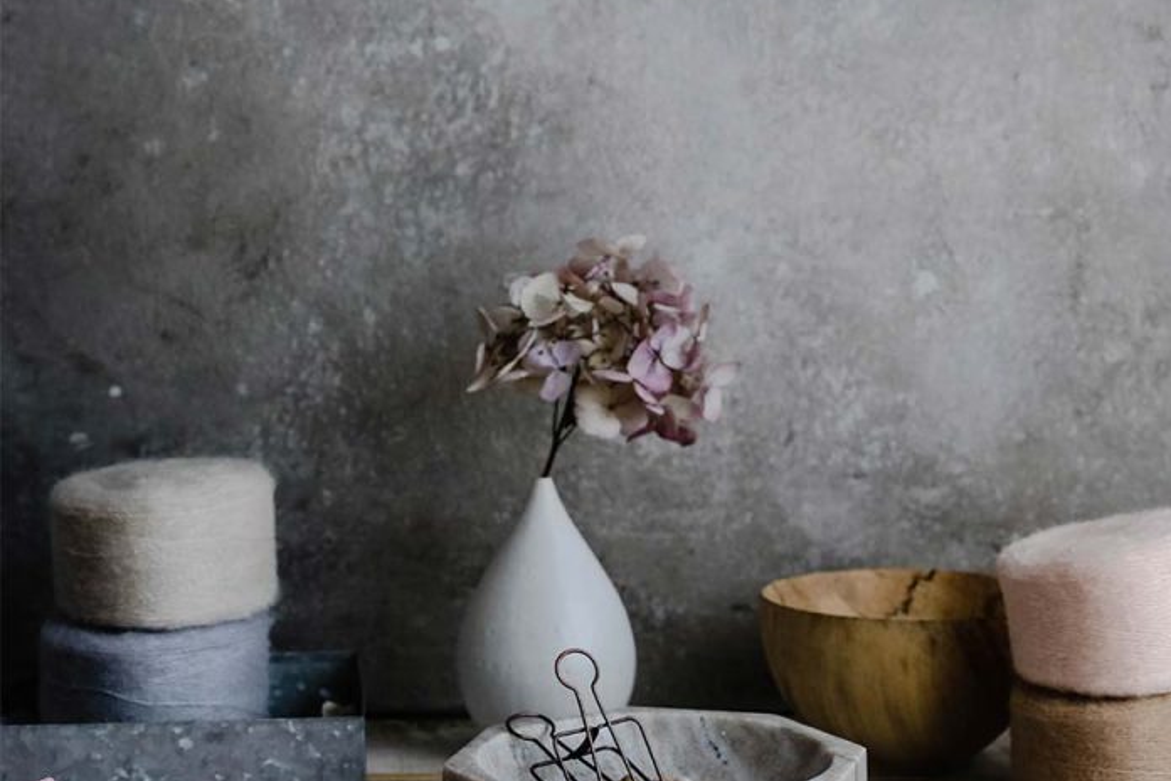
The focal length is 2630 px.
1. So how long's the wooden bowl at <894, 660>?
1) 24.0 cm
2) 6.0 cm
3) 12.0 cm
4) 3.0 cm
3
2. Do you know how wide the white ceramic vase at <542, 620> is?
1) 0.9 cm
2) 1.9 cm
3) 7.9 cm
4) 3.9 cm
3
